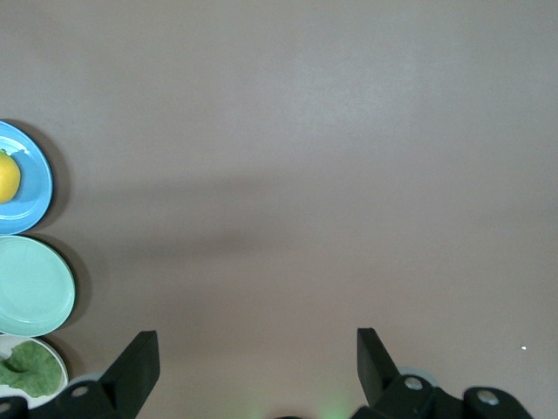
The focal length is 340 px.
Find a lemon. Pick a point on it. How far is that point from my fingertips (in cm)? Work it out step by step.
Where the fingertips would meet: at (259, 333), depth ≈ 16.4 cm
Lemon: at (7, 178), depth ≈ 53.7 cm
Forward = object depth − fingertip depth = 53.7 − 16.4 = 37.3 cm
Right of the fingertips ≈ -42.9 cm
Down from the fingertips ≈ -11.2 cm
Total distance = √(forward² + right² + down²) = √(37.3² + (-42.9)² + (-11.2)²) = 57.9 cm
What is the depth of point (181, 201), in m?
0.595
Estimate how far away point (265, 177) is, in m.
0.585
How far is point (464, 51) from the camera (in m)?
0.536
